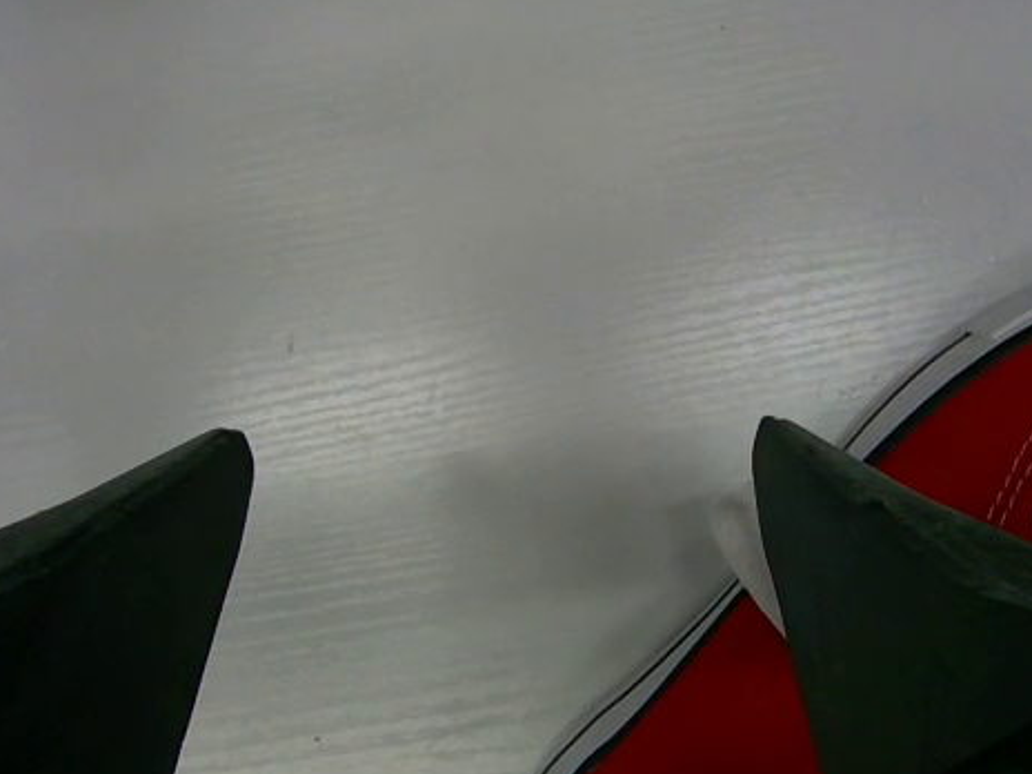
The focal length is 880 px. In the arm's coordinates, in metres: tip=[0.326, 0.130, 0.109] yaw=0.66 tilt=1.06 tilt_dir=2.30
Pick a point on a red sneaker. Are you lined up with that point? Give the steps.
Red sneaker: at (690, 766)
Where the gripper would land, going straight down: (551, 464)
Error right in the image ≈ 0.032 m
Error up in the image ≈ -0.064 m
Image right, in the arm's axes = (cos(yaw), sin(yaw)) = (cos(0.66), sin(0.66)) = (0.790, 0.613)
Image up, in the arm's axes = (-sin(yaw), cos(yaw)) = (-0.613, 0.790)
Move = error right × image right + error up × image up = 0.032 × (0.790, 0.613) + (-0.064) × (-0.613, 0.790) = (0.065, -0.031) m
Target = tip + move = (0.326, 0.130) + (0.065, -0.031) = (0.391, 0.099) m
Length of the move = √(0.065² + (-0.031)²) = 0.072 m
Lined up (within 0.02 m)? 0.072 ≥ 0.02, so no
